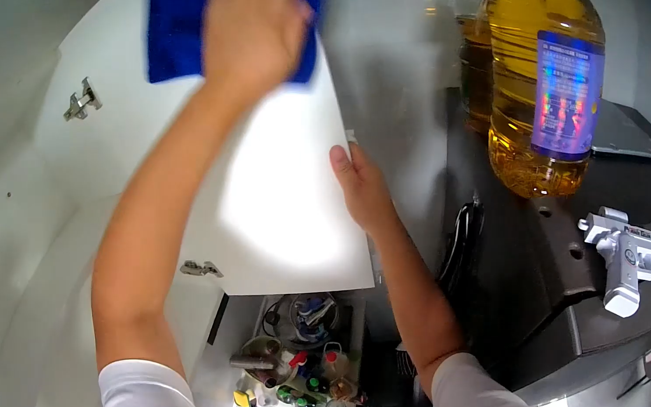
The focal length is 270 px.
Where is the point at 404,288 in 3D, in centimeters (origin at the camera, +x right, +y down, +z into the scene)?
(11.6, 12.2, 36.6)

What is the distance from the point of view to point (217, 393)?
0.955 metres

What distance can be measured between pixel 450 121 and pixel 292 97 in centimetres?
54.1

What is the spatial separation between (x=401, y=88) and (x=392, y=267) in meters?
0.469

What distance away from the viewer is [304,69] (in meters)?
0.263

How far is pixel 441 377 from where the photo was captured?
0.283 metres

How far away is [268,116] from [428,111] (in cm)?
50.1

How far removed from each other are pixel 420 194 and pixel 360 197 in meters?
0.582

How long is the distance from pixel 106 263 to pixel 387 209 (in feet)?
1.121

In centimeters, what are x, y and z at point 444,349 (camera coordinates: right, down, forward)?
(18.8, 21.9, 34.1)

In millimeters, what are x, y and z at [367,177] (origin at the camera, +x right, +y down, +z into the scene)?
(57, -35, 361)

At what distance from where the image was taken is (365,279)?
1.765ft

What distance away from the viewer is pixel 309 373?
1070 millimetres

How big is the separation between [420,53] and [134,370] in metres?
0.753

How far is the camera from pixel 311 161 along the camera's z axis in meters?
0.370

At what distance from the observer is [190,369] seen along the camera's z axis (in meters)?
0.491

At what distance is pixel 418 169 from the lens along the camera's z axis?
806mm

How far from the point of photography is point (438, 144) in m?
0.729
